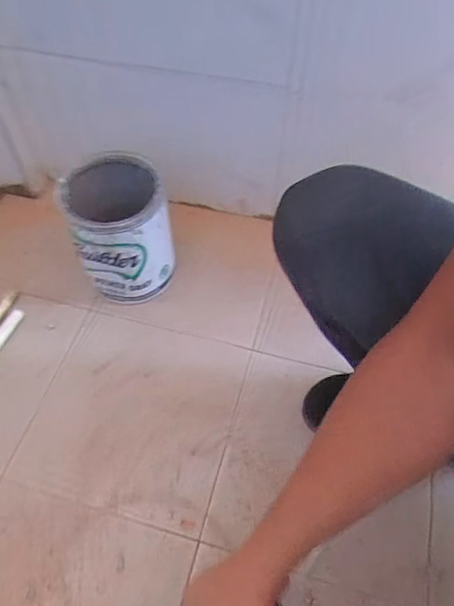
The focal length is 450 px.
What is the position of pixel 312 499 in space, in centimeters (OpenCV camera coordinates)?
(7.2, 16.4, 37.9)

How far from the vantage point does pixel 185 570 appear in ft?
1.96

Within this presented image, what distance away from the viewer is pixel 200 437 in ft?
2.27

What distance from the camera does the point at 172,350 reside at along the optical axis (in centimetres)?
78.1

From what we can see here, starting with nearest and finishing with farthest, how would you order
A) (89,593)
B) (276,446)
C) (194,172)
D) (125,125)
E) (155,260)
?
1. (89,593)
2. (276,446)
3. (155,260)
4. (194,172)
5. (125,125)

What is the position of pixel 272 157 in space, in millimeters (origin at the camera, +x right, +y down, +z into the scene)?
(86, -273, 853)

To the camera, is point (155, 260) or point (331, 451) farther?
point (155, 260)

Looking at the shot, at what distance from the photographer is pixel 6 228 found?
3.028 feet

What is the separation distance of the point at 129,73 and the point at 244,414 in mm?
612

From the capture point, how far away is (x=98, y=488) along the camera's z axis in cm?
65.2

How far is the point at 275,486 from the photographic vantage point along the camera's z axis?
652mm

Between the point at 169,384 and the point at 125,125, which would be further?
the point at 125,125

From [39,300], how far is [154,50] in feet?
1.54

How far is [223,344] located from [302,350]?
0.14 meters

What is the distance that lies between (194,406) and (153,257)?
10.00 inches

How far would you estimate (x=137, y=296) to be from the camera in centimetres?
81.6

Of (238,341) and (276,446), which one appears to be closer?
(276,446)

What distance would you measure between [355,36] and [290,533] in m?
0.68

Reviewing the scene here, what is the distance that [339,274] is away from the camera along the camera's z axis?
43.1 cm

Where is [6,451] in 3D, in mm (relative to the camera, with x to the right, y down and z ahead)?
(-333, 224, 683)

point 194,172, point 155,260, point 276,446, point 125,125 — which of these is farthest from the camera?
point 125,125

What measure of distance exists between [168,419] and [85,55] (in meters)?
0.64

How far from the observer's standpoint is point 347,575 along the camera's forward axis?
599 millimetres
